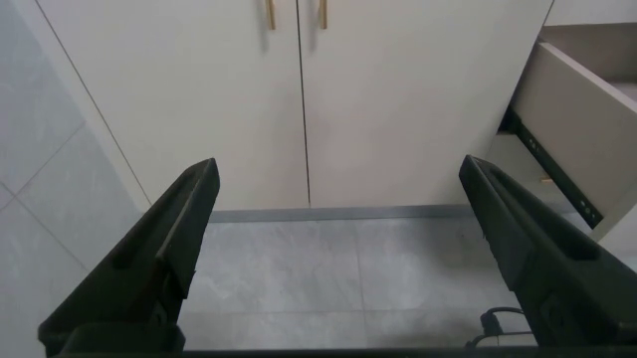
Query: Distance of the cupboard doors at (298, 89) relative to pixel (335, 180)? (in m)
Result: 0.245 m
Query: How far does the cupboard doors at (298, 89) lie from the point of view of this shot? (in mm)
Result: 598 mm
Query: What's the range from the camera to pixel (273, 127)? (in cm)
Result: 65.1 cm
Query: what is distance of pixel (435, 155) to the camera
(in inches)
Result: 28.3 in
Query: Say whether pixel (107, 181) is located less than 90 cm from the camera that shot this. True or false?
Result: true
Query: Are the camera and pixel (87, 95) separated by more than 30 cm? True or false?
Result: true
